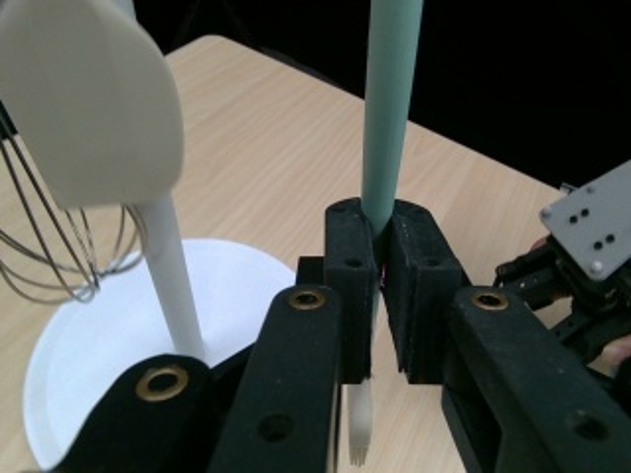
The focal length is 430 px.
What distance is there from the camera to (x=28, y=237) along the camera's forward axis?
37.9 cm

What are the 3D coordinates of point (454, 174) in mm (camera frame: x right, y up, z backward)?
(163, 73, -491)

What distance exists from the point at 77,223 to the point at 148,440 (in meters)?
0.390

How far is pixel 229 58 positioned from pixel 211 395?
59.5cm

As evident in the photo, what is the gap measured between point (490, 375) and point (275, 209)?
0.376 meters

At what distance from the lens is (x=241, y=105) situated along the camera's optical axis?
20.67 inches

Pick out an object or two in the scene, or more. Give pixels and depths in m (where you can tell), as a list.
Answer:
- white spatula [77,99]: 0.115 m
- basting brush [391,99]: 0.084 m
- wire whisk [18,227]

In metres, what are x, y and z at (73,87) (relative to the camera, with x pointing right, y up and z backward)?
(-0.061, 0.038, -0.113)

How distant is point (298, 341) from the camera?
6.6 centimetres

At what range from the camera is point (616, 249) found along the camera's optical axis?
0.219 m

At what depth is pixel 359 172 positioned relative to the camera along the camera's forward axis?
47.4 cm

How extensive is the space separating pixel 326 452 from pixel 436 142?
518 mm

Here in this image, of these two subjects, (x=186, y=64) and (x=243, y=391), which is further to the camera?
(x=186, y=64)

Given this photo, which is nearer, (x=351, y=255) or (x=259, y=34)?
(x=351, y=255)

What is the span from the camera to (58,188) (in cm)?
13.7

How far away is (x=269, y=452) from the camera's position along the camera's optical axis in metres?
0.048

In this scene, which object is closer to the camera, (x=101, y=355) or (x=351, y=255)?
(x=351, y=255)

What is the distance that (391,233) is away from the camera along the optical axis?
10.4 cm
